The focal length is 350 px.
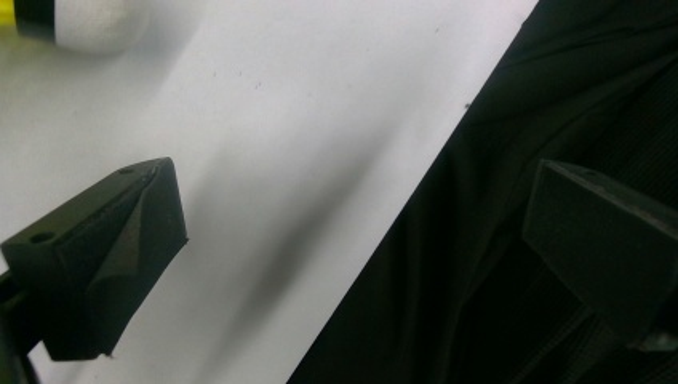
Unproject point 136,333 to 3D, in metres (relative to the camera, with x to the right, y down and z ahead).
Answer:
(-0.071, 0.049, 0.120)

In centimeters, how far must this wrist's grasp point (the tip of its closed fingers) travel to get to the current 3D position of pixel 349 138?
2.1

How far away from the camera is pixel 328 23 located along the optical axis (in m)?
0.110

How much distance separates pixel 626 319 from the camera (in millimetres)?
67

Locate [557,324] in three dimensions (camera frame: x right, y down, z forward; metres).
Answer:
(0.125, 0.076, 0.198)

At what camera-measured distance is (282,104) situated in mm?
113

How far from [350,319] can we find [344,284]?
0.226ft

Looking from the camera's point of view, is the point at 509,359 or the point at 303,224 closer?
the point at 303,224

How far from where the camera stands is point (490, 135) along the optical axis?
7.60 inches

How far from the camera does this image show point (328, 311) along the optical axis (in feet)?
0.467

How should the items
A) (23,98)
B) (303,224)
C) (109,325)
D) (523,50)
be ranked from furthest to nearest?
(523,50)
(303,224)
(23,98)
(109,325)

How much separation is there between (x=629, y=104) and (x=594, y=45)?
4.0 cm

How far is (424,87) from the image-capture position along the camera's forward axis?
0.126 m

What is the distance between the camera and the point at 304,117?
0.116 m

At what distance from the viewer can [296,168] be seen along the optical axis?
0.120m

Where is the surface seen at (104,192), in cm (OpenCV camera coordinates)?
(-4.5, 0.0, 6.5)

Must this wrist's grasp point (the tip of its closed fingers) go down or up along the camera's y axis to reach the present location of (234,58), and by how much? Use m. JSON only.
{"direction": "up", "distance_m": 0.036}

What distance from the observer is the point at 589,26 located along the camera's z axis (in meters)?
0.196

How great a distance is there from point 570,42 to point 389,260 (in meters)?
0.162

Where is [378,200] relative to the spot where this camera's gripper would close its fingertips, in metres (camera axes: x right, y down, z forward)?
(0.010, 0.008, 0.026)

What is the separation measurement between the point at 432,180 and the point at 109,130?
15.3 cm

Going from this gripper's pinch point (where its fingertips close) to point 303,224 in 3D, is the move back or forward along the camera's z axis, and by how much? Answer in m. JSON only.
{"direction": "forward", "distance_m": 0.020}

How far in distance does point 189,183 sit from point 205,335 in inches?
2.31

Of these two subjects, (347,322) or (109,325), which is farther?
(347,322)

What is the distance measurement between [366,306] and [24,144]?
0.168 meters

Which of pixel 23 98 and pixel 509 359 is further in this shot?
pixel 509 359

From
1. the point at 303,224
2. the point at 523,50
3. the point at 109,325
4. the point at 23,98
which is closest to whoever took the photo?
the point at 109,325
